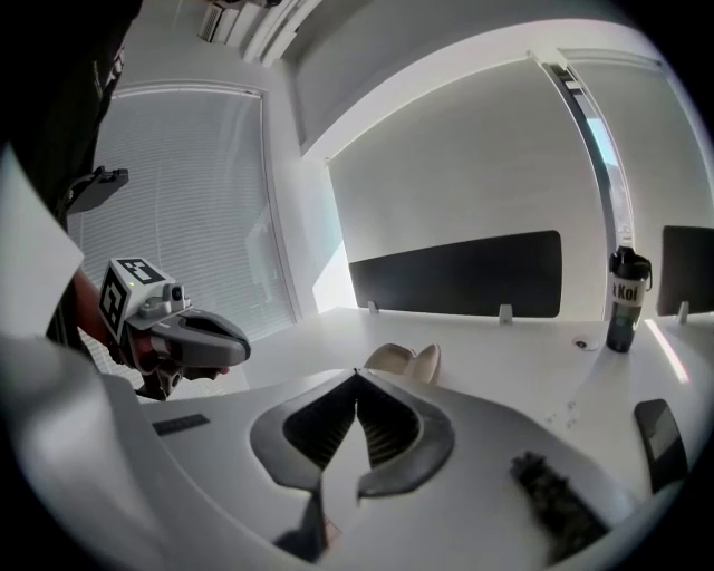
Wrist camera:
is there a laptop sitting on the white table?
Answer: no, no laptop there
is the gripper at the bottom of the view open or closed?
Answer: it looks closed, with the tips of the two fingers meeting.
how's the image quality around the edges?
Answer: the edges are strongly curved and fade to black, like a fisheye lens.
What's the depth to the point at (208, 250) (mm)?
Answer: approximately 614mm
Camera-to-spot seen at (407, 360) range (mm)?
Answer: approximately 371mm
